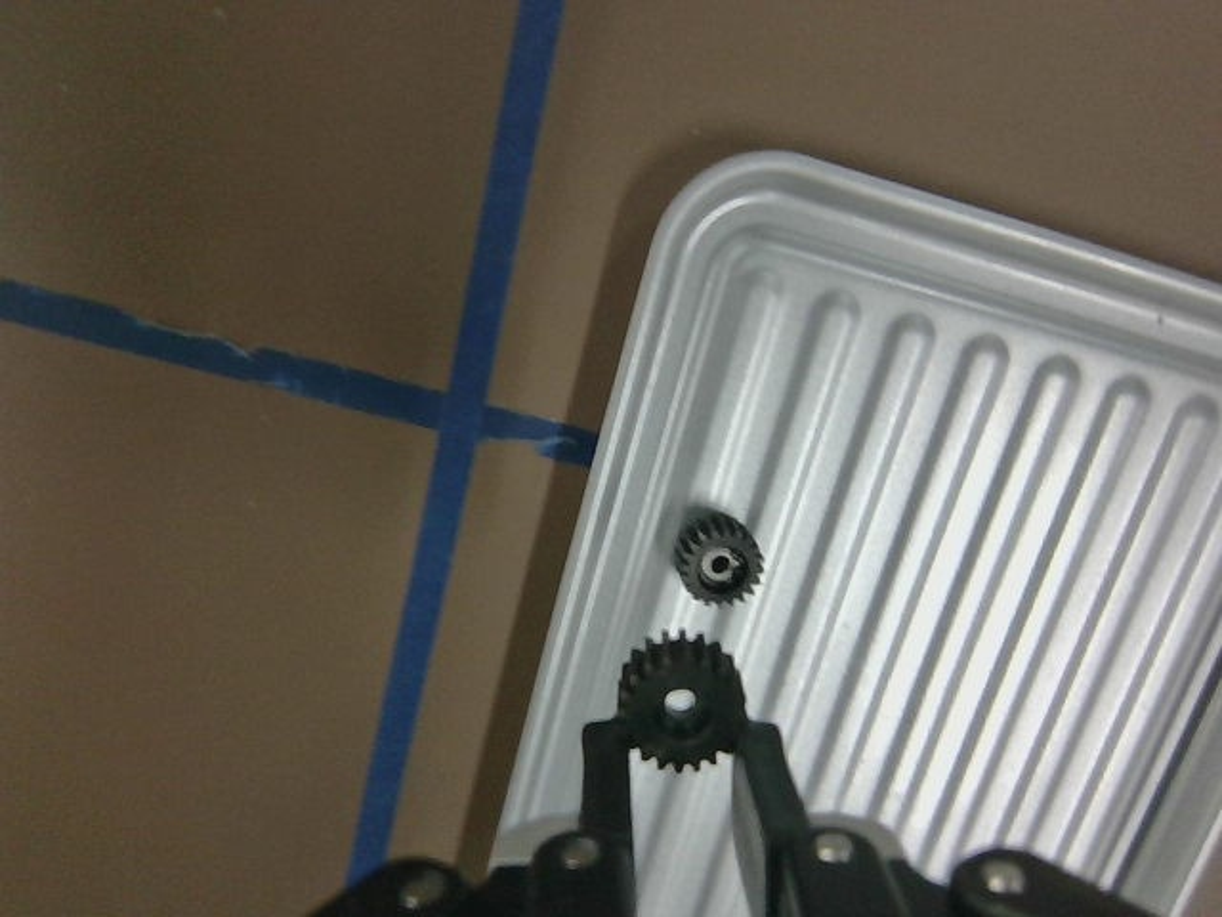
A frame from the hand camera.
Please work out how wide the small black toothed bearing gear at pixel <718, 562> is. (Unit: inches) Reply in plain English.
To fit around the small black toothed bearing gear at pixel <718, 562>, the fingers should spread 0.8 in.
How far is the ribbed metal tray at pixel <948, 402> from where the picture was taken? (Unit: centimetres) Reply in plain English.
The z-distance from the camera to the ribbed metal tray at pixel <948, 402> is 22.2 cm.
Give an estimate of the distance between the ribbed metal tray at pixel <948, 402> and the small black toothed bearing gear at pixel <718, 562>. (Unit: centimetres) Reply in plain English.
The actual distance between the ribbed metal tray at pixel <948, 402> and the small black toothed bearing gear at pixel <718, 562> is close to 7.0 cm.
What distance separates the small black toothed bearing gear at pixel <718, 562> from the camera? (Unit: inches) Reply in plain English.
The range from the camera to the small black toothed bearing gear at pixel <718, 562> is 8.7 in.
